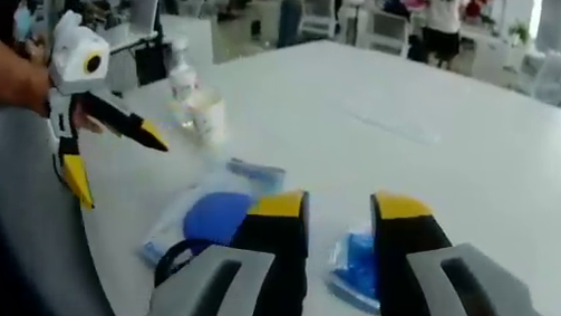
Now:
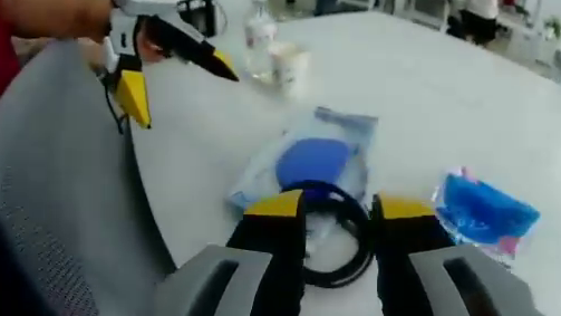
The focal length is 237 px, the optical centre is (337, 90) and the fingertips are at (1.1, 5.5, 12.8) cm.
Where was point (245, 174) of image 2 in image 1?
[155, 228]
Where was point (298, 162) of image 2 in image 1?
[203, 217]
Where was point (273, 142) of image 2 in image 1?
[183, 196]
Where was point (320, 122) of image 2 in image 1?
[230, 174]
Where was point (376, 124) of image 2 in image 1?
[283, 175]
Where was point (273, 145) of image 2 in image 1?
[182, 199]
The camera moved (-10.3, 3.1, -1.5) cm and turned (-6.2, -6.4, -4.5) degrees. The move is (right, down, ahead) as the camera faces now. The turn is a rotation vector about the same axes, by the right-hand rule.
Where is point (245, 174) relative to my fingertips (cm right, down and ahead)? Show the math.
Match in image 1: (155, 228)
Lens distortion: too large to triangulate
Depth ≈ 23.6 cm
Right of the camera ≈ -10.0 cm
Down from the camera ≈ 9.3 cm
From the fingertips = (right, down, depth) - fingertips = (-10.0, 9.3, 23.6) - (1.1, 5.5, 12.8) = (-11.1, 3.8, 10.8) cm
Between the fingers? no
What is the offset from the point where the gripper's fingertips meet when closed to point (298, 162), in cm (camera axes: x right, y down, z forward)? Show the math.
Match in image 1: (203, 217)
Lens distortion: too large to triangulate
Depth ≈ 27.4 cm
Right of the camera ≈ -4.7 cm
Down from the camera ≈ 8.7 cm
From the fingertips = (right, down, depth) - fingertips = (-4.7, 8.7, 27.4) - (1.1, 5.5, 12.8) = (-5.8, 3.2, 14.6) cm
Between the fingers? no
